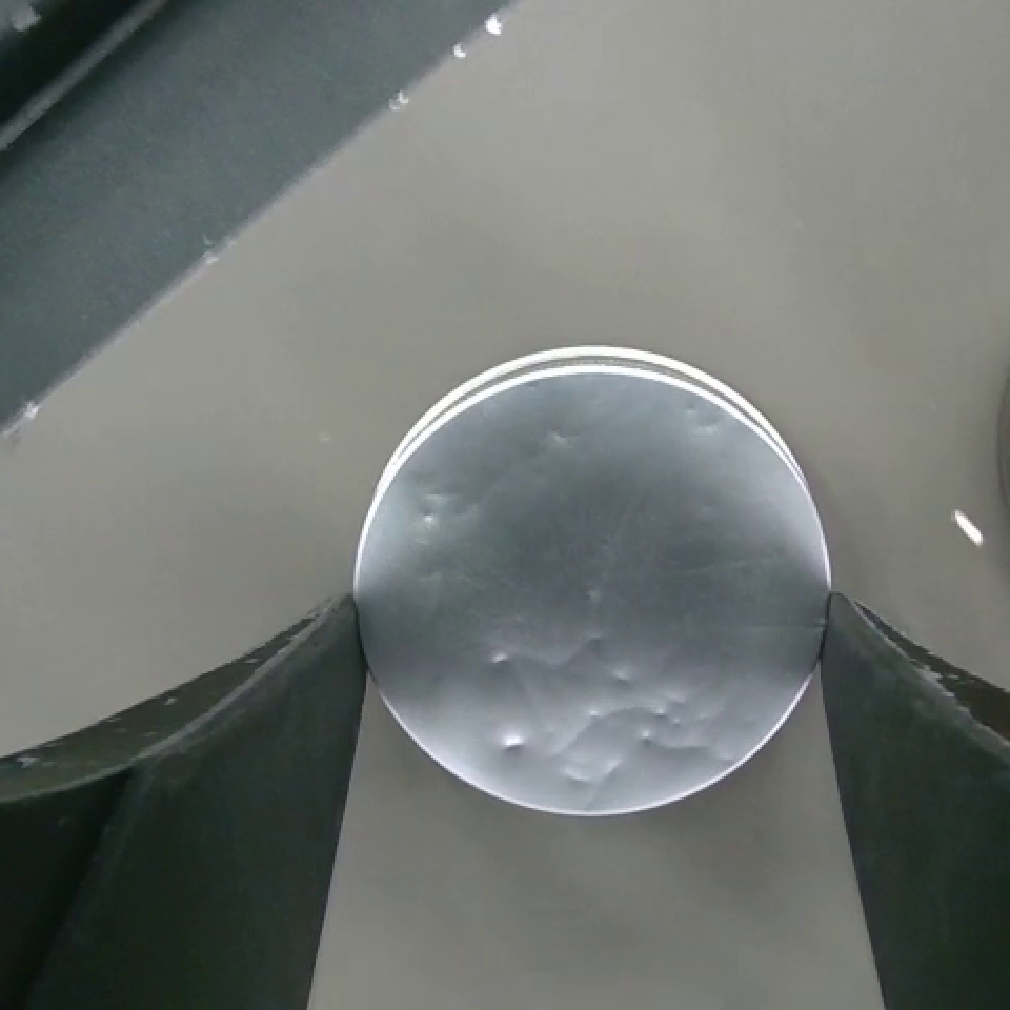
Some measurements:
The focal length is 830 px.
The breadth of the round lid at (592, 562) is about 8 centimetres.
